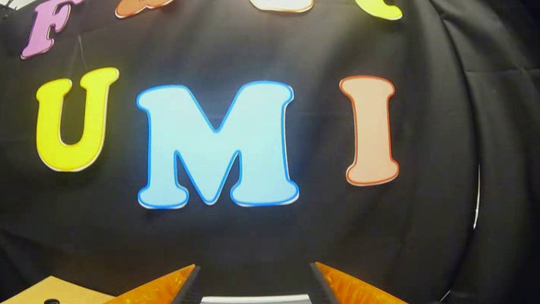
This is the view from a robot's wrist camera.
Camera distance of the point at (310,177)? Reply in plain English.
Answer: The depth is 20.6 inches.
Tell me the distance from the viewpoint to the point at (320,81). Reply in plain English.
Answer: Its depth is about 21.2 inches.
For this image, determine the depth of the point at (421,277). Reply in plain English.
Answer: It's about 21.9 inches away.
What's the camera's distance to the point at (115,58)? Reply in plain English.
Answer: Estimated at 19.0 inches.
